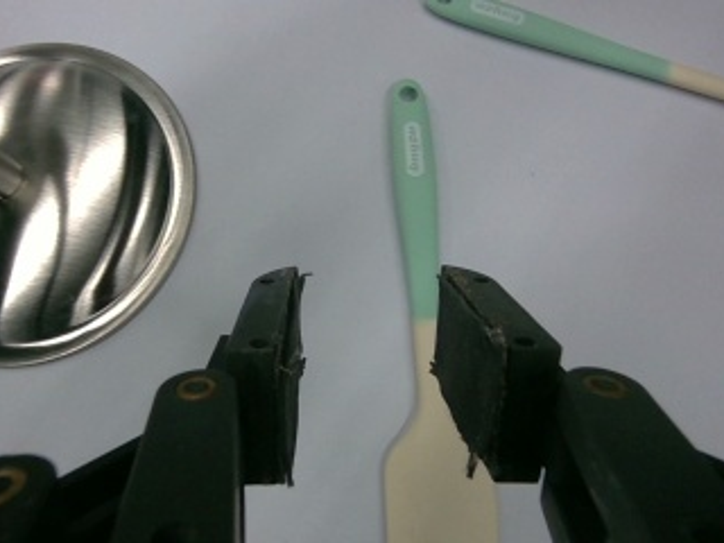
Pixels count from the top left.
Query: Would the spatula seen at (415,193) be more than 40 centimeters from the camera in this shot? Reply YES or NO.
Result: NO
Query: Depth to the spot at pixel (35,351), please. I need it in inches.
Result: That's 7.3 inches.
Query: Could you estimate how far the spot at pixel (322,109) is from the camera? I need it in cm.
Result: Depth: 21.5 centimeters.
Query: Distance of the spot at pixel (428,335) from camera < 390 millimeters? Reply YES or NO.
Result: YES
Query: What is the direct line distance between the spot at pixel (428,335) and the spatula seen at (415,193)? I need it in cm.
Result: They're about 5.8 centimeters apart.
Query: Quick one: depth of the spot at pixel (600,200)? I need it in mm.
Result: The spot at pixel (600,200) sits about 207 millimeters away.
